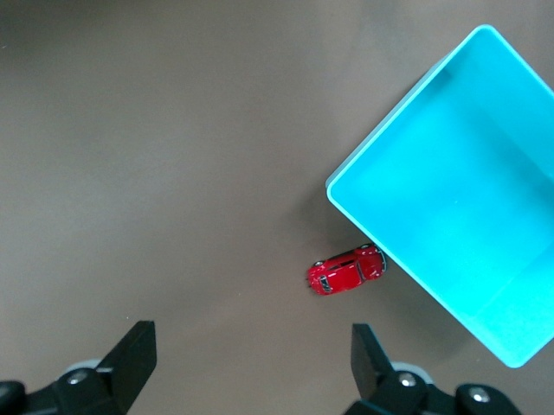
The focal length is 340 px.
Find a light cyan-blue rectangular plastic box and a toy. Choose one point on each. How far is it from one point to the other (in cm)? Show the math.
Light cyan-blue rectangular plastic box: pixel (447, 185), depth ≈ 46.1 cm
Toy: pixel (338, 274), depth ≈ 44.9 cm
Difference across the image ≈ 19.5 cm
Depth difference = 46.1 - 44.9 = 1.2 cm
Straight-line distance = sqrt(difference across the image^2 + depth difference^2) = sqrt(19.5^2 + 1.2^2) = 19.5 cm
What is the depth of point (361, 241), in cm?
47.5
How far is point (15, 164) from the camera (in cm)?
45.2
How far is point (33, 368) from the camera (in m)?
0.501
